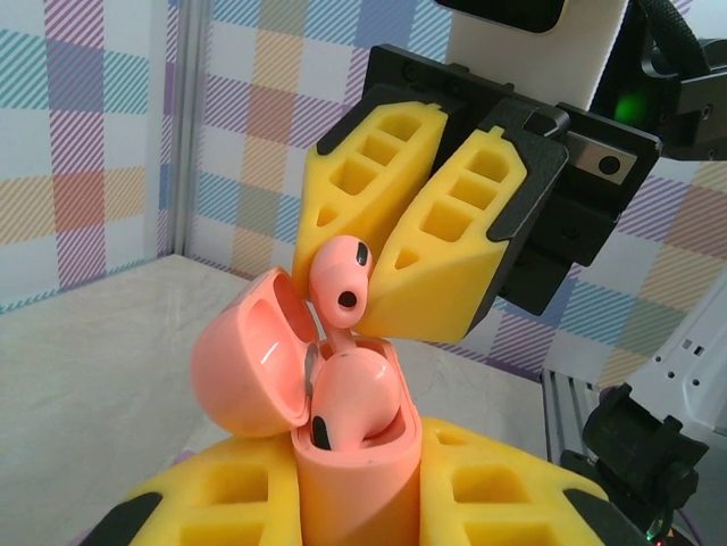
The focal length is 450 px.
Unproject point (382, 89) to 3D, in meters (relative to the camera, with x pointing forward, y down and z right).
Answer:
(0.134, -0.056, 0.008)

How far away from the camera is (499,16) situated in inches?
4.92

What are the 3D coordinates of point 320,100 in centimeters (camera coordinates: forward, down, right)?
(75.0, -29.3, -6.1)

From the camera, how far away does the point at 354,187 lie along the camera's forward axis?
12.0cm

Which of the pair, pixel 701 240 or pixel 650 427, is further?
pixel 701 240

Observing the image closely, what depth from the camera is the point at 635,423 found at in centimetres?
39.7

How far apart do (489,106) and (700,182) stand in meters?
0.640

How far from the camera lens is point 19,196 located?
0.590 metres

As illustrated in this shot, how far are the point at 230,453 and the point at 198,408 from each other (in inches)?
18.35

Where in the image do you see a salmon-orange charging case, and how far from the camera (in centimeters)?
(341, 495), 6.3 centimeters

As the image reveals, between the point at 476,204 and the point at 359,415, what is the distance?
6.7 cm

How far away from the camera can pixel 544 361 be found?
74.5 cm

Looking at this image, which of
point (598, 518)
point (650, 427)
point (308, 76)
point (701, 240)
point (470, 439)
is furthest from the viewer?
point (308, 76)

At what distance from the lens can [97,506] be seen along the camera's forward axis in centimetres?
36.4

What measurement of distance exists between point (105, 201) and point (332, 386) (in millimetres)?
783

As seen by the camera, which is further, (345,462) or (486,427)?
(486,427)

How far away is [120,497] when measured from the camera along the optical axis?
37.5 centimetres

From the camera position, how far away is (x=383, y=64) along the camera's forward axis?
15.1 cm
